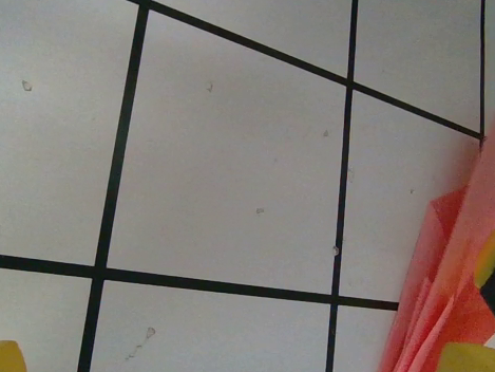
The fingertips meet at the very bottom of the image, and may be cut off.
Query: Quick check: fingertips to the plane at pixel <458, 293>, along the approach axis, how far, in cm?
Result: Approximately 10.2 centimetres.
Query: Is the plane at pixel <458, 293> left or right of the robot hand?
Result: Easy: right.
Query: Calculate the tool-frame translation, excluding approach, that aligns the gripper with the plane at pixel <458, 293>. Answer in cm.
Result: Move the gripper 11.7 centimetres right and 5.9 centimetres down.
